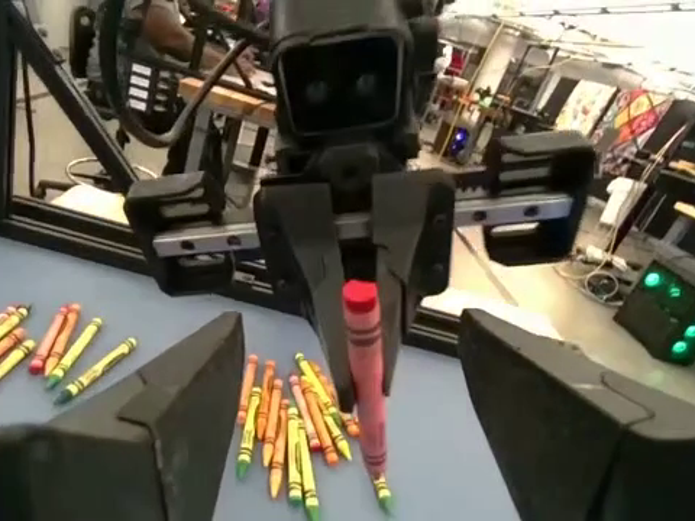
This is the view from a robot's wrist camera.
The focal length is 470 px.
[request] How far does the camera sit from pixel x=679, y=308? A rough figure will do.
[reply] Approx. 119 in.
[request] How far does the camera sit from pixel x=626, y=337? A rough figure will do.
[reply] Approx. 124 in.
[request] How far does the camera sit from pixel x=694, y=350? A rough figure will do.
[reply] Approx. 119 in.
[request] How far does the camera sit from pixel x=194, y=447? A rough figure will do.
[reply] Approx. 3 in.
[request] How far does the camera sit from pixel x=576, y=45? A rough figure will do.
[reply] Approx. 179 in.
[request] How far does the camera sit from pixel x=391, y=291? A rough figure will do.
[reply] Approx. 6 in.
